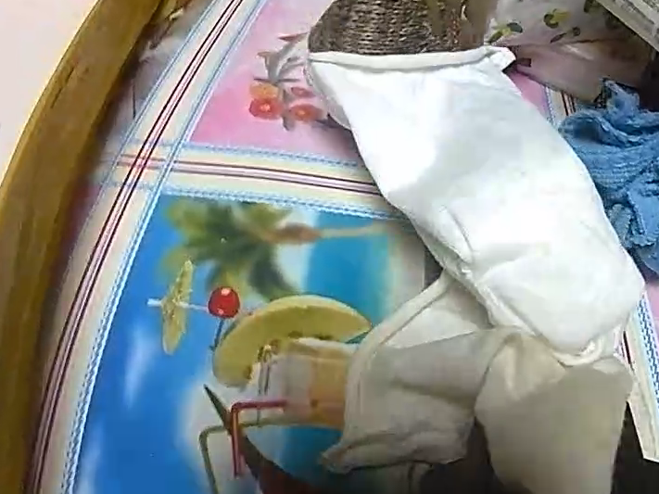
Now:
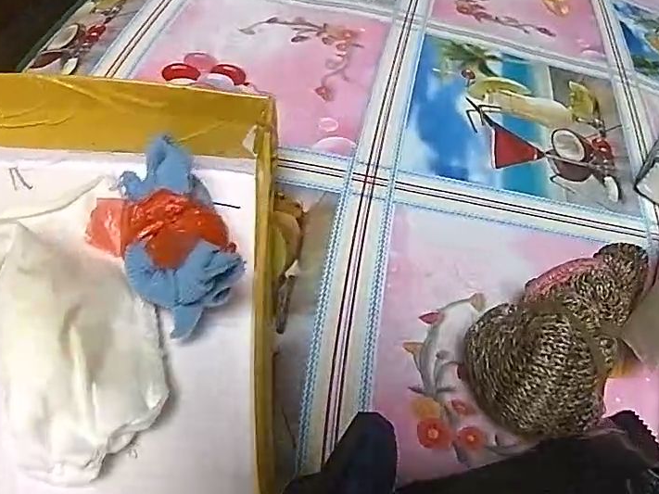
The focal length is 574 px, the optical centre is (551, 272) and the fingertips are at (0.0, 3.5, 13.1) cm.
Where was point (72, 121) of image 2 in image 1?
out of view
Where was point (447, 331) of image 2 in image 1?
[302, 45]
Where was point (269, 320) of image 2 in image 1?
[144, 39]
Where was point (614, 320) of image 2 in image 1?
out of view
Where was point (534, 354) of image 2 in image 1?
out of view
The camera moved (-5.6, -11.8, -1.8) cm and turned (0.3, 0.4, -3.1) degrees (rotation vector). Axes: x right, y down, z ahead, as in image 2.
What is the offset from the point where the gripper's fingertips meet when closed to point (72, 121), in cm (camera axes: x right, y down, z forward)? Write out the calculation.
Match in image 1: out of view, so can't triangulate
Estimated depth ≈ 16.8 cm
Right of the camera ≈ -19.7 cm
Down from the camera ≈ -6.2 cm
Offset = (right, down, depth) - fingertips = (-19.7, -6.2, 16.8) - (0.0, 3.5, 13.1) = (-19.7, -9.7, 3.7) cm
Between the fingers? no
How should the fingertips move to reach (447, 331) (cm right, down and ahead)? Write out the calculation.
Match in image 1: (302, 45)
Lens distortion: too large to triangulate
Estimated depth ≈ 21.9 cm
Right of the camera = (x - centre x) * depth / focal length = (447 - 551) * 21.9 / 574 = -4.0 cm
Down from the camera = (y - centre y) * depth / focal length = (331 - 272) * 21.9 / 574 = 2.3 cm
Offset = (right, down, depth) - fingertips = (-4.0, 2.3, 21.9) - (0.0, 3.5, 13.1) = (-4.0, -1.2, 8.8) cm
Between the fingers? no
